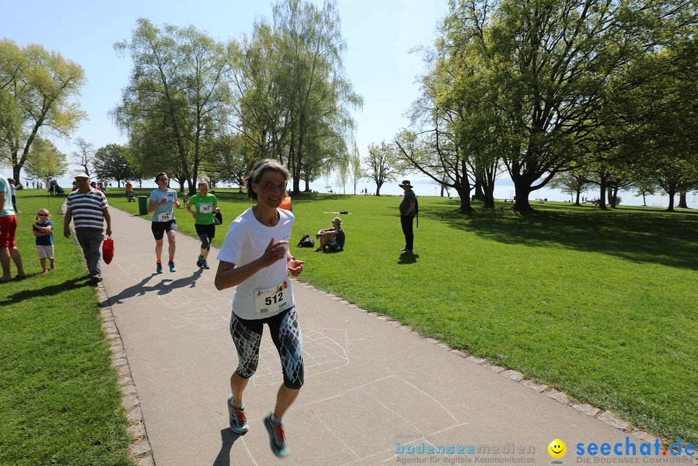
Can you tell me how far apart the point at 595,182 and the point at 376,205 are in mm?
24901

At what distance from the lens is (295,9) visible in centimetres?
3434

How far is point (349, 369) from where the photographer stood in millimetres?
3754

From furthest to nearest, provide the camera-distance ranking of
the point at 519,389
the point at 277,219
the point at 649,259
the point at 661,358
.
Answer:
1. the point at 649,259
2. the point at 661,358
3. the point at 519,389
4. the point at 277,219

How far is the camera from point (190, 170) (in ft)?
147

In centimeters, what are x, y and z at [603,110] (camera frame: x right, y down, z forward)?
(1373, -657, 1880)

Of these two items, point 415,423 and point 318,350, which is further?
point 318,350

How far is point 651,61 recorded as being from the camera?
57.2ft

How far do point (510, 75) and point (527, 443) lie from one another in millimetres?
22489

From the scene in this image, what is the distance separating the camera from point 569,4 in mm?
20625

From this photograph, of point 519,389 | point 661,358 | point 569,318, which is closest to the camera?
point 519,389

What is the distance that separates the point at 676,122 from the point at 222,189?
230ft

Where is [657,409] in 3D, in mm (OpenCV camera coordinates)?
(2772, 1582, 3129)

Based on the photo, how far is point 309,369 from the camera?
3762 millimetres

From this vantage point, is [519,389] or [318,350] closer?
[519,389]

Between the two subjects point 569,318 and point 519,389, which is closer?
point 519,389

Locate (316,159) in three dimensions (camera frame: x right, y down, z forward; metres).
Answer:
(-3.64, -8.18, 38.84)

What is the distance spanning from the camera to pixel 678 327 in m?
5.17

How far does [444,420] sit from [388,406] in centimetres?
49

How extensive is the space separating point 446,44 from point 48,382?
29.7 meters

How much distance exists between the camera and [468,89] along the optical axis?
70.9 ft

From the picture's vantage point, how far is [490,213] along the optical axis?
26859mm

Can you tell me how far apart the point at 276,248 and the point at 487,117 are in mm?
21104
